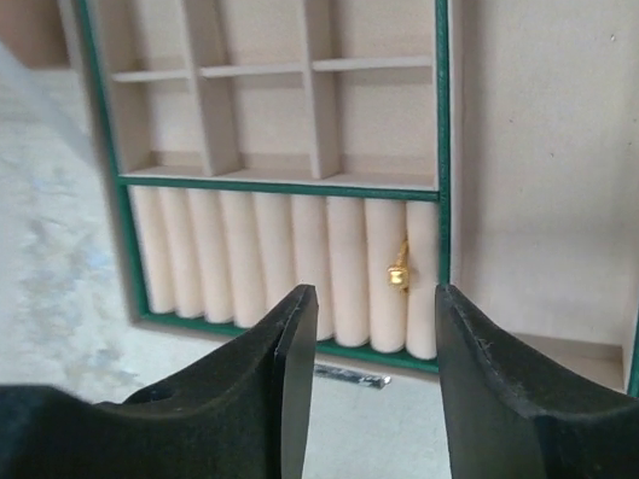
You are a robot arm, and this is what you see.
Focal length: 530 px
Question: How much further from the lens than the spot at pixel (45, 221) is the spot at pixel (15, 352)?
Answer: Roughly 0.069 m

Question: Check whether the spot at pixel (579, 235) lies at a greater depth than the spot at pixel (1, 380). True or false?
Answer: False

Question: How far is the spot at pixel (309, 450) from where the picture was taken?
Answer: Roughly 0.318 m

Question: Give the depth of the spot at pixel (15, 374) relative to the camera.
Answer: Roughly 0.446 m

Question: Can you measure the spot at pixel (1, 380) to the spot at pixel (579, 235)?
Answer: Roughly 0.467 m

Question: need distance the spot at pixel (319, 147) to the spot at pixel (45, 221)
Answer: Roughly 0.252 m

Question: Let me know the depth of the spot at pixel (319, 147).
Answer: Roughly 0.193 m

